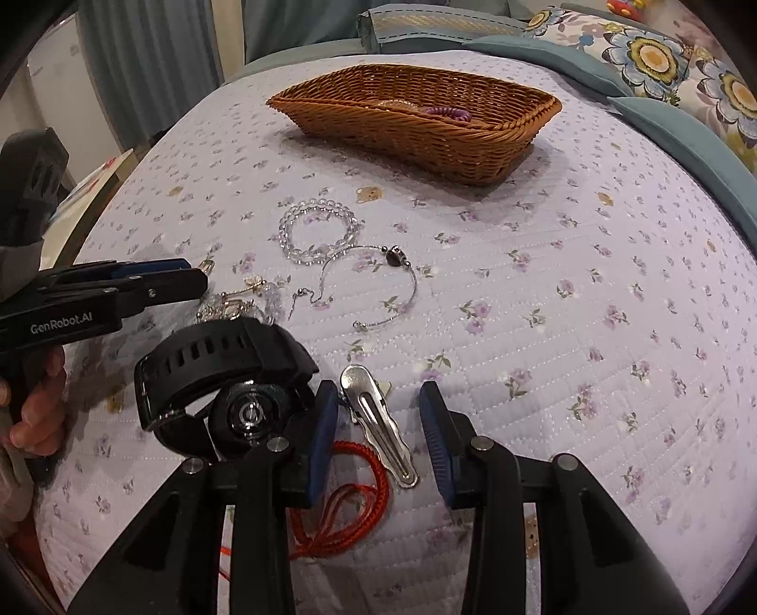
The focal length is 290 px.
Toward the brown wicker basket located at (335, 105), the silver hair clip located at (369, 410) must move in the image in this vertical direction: up.
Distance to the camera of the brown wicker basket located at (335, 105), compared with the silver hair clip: farther.
